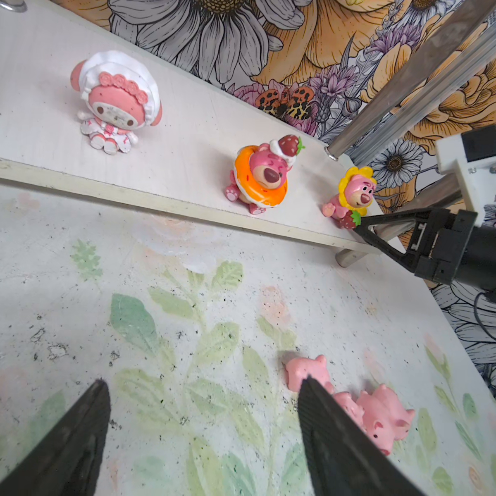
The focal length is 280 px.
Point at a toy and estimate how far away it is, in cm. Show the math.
Location: (115, 83)
Edge pixels: (86, 107), (158, 93)
Size in the image = √((158 - 86)² + (107 - 93)²) = 73 px
True size ≈ 4.7 cm
Distance from the camera = focal length · true size / size in the image = 280 · 4.7 / 73 = 18.0 cm
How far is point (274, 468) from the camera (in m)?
0.218
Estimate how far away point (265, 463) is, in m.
0.217
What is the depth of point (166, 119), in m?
0.275
